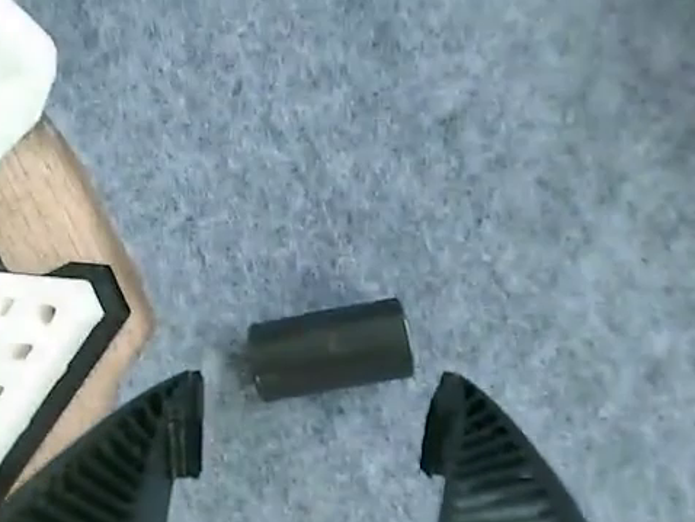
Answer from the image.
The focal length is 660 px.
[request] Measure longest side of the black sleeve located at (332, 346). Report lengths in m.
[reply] 0.034 m.
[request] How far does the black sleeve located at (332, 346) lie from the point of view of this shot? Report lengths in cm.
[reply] 13.8 cm.
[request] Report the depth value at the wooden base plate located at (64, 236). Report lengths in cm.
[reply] 16.1 cm.
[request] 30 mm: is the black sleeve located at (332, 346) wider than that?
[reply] Nope.
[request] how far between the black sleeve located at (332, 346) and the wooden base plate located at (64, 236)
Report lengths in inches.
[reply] 2.8 in.
